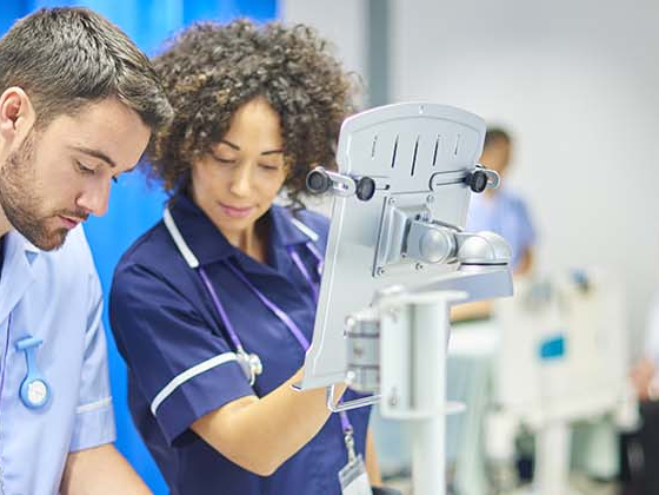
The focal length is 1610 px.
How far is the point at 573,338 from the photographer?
4.98 meters

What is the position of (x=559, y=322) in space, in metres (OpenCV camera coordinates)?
(0.70, 0.23, 4.91)

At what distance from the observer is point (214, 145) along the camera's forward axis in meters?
2.07

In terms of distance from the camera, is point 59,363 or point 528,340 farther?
point 528,340

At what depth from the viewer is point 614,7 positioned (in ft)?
19.6

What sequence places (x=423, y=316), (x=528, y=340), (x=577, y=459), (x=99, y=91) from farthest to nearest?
(x=577, y=459) → (x=528, y=340) → (x=99, y=91) → (x=423, y=316)

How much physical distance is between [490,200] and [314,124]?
3.66 m

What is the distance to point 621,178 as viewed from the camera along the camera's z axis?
6.03m

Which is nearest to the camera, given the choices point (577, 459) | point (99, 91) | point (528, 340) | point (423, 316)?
point (423, 316)

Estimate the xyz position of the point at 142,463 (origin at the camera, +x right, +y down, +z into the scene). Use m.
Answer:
(-0.36, 0.42, 3.20)

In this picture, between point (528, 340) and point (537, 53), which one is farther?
point (537, 53)

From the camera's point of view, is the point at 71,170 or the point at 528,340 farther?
the point at 528,340

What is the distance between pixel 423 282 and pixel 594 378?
3537 millimetres

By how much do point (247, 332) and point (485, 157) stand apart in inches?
140

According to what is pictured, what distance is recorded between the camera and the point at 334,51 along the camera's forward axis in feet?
7.80

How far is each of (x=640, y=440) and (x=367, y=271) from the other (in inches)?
151

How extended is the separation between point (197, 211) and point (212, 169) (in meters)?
0.08

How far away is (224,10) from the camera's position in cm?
327

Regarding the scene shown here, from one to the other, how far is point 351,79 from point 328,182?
67cm

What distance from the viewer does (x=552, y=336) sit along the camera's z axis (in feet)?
16.0

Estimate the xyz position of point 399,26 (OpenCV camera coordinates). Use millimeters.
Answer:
(269, -850, 6213)

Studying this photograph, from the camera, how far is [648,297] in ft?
19.8

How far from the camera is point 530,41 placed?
609 cm
